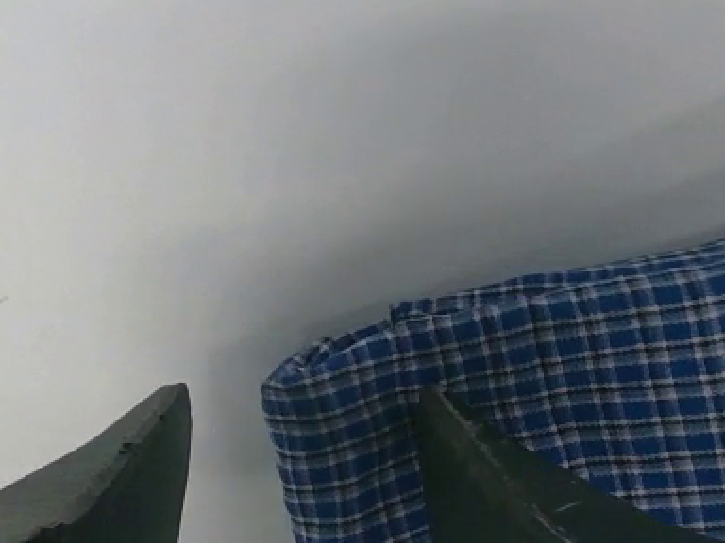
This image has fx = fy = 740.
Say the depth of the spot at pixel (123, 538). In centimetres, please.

9.4 cm.

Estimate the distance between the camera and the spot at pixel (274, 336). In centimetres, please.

17.4 cm.

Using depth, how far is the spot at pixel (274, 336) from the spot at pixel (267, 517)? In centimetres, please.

4.5 cm.

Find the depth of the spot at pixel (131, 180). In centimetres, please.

16.9 cm.

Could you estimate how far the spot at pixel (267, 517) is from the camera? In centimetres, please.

17.7 cm.

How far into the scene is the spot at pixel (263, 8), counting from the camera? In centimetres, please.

16.9 cm.

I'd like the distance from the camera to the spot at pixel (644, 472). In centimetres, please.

15.7 cm.

